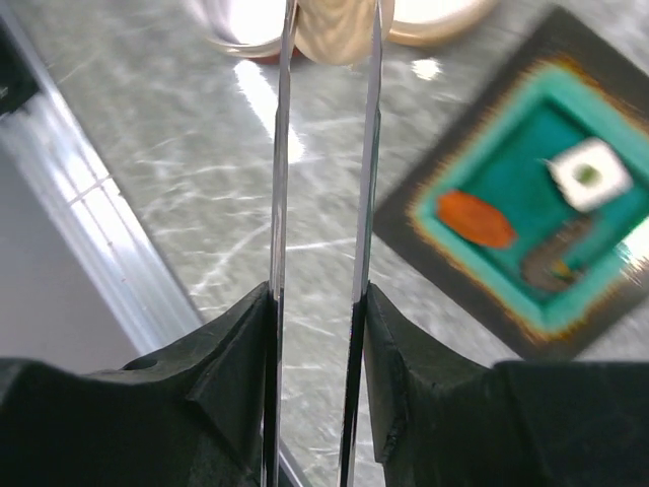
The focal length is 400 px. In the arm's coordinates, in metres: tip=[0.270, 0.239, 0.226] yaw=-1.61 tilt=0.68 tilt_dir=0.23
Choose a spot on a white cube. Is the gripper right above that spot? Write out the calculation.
White cube: at (589, 172)
Where the gripper would land: (375, 213)
Error right in the picture ≈ 0.153 m
Error up in the picture ≈ 0.036 m
Picture right, in the arm's axes = (cos(yaw), sin(yaw)) = (cos(-1.61), sin(-1.61)) = (-0.039, -0.999)
Picture up, in the arm's axes = (-sin(yaw), cos(yaw)) = (0.999, -0.039)
Move = error right · picture right + error up · picture up = 0.153 · (-0.039, -0.999) + 0.036 · (0.999, -0.039) = (0.030, -0.154) m
Target = tip + move = (0.270, 0.239) + (0.030, -0.154) = (0.300, 0.085) m
Distance to move = √(0.030² + (-0.154)²) = 0.157 m
Lined up (within 0.02 m)? 0.157 ≥ 0.02, so no
